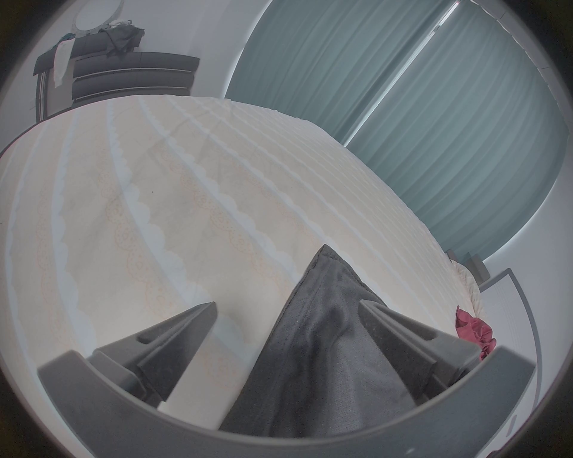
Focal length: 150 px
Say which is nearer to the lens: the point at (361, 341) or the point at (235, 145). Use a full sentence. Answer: Between the point at (361, 341) and the point at (235, 145), the one closer to the camera is the point at (361, 341).
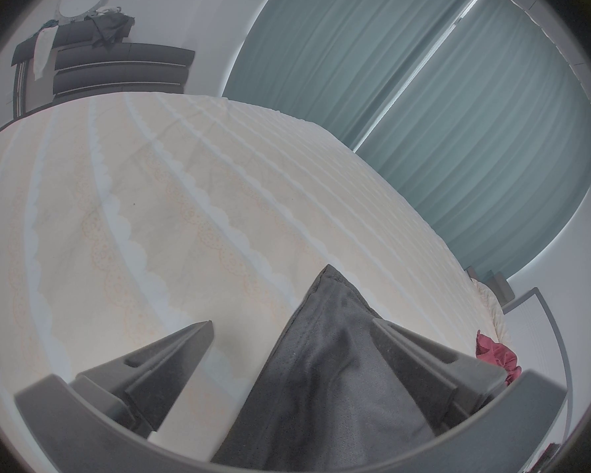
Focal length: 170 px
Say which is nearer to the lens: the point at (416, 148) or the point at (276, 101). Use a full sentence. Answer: Between the point at (416, 148) and the point at (276, 101), the one closer to the camera is the point at (416, 148).
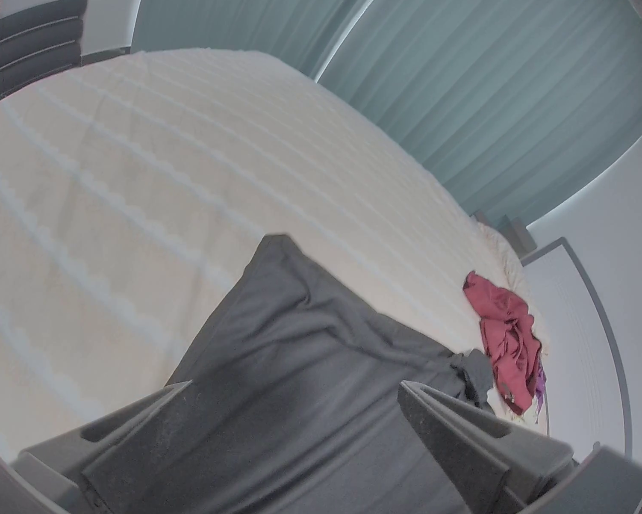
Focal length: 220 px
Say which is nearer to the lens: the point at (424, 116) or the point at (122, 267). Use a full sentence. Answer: Between the point at (424, 116) and the point at (122, 267), the one closer to the camera is the point at (122, 267).
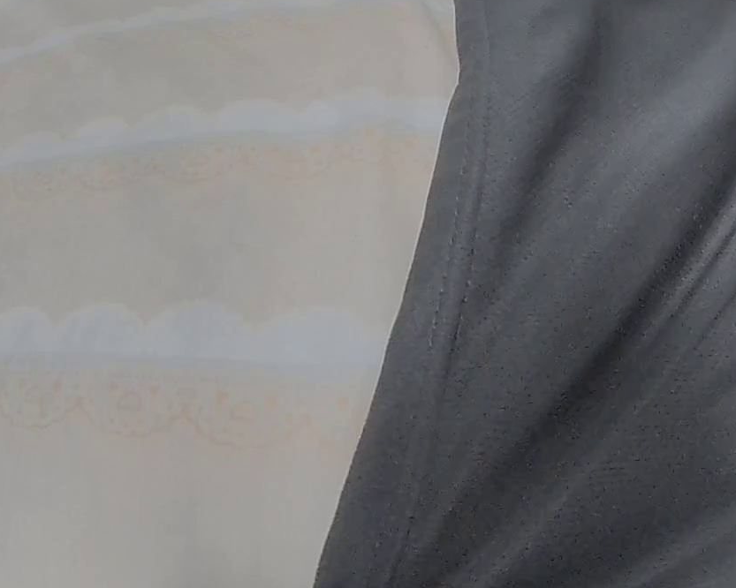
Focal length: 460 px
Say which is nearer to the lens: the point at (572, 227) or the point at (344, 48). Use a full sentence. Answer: Between the point at (572, 227) and the point at (344, 48), the one closer to the camera is the point at (572, 227).
